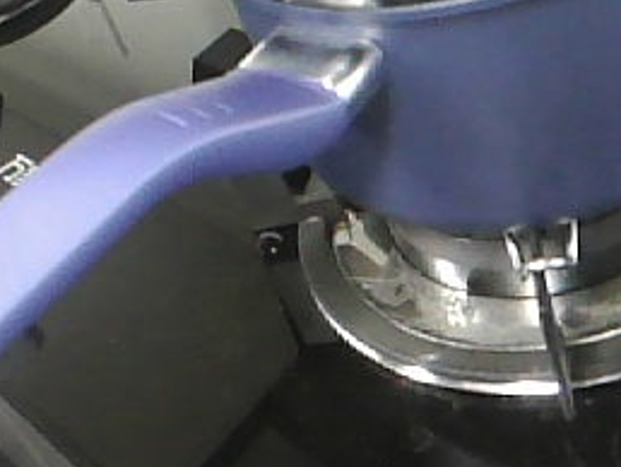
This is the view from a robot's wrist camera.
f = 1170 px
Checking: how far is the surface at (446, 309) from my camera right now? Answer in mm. ~381 mm
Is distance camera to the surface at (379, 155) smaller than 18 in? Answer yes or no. Yes
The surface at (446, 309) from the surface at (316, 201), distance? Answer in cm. ~8.7 cm
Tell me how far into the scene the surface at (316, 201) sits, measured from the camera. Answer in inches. ~17.6 in
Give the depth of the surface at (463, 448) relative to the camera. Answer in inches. ~14.2 in
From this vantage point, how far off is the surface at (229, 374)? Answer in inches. ~16.3 in
